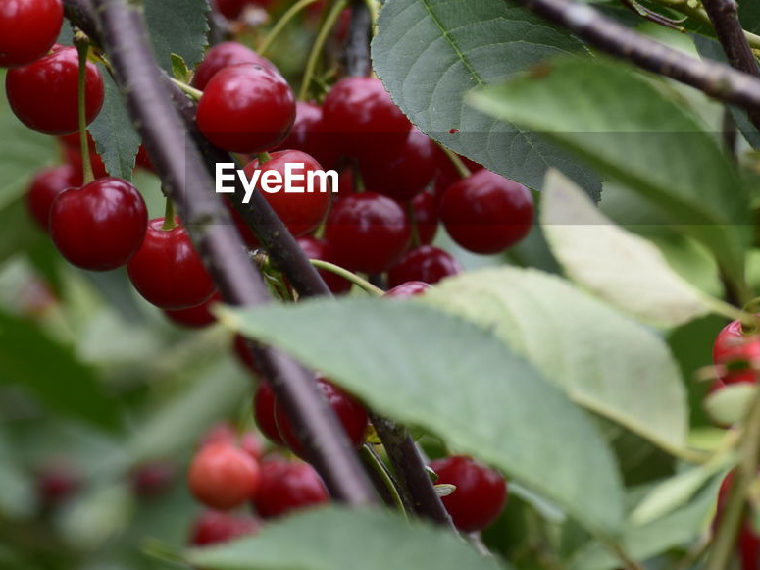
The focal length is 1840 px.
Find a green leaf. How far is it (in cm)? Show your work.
Pixel: (452, 393)
Edge pixels: (222, 310), (617, 480)
Apparent size = √((617 − 222)² + (480 − 310)²) = 430 px
Actual size ≈ 6.6 cm
Depth = focal length × actual size ÷ apparent size = 1840 × 6.6 ÷ 430 = 28.2 cm
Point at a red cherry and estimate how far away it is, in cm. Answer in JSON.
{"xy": [10, 16], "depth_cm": 36.6}
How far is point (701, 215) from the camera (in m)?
0.29
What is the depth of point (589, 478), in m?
0.29
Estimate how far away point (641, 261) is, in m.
0.31
